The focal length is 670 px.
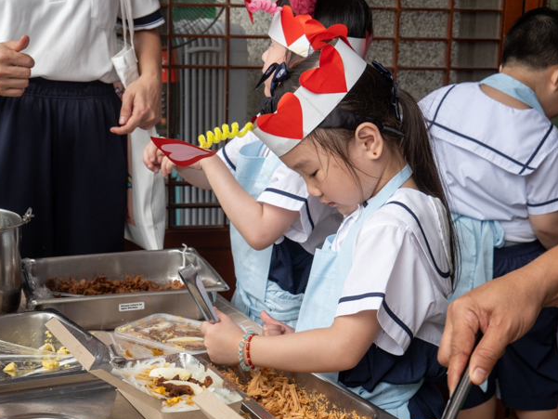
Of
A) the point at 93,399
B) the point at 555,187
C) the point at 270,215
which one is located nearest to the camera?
the point at 93,399

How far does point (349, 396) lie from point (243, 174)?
0.94m

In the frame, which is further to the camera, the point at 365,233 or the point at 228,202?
the point at 228,202

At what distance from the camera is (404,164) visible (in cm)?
141

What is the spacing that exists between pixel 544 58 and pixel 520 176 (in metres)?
0.42

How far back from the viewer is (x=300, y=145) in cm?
133

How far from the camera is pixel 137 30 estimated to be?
2130mm

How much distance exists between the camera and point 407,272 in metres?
1.24

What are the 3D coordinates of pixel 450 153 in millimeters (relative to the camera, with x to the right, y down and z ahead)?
(554, -180, 2168)

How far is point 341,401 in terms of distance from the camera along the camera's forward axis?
1.14 meters

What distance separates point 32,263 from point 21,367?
0.52m

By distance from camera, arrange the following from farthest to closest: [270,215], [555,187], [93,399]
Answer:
[555,187]
[270,215]
[93,399]

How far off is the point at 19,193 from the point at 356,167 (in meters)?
1.02

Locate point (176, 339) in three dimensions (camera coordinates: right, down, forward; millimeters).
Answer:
(-221, 281, 1461)

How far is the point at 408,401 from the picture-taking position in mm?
1326

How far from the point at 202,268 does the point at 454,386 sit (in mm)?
1093

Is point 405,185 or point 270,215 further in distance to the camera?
point 270,215

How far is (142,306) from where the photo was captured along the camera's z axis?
1601 mm

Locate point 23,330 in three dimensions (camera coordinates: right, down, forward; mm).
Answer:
(-543, 257, 1443)

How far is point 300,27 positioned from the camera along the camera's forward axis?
163cm

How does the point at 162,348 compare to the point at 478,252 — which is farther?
the point at 478,252

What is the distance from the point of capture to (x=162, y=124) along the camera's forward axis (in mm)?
2970

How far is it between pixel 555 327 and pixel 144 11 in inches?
67.2
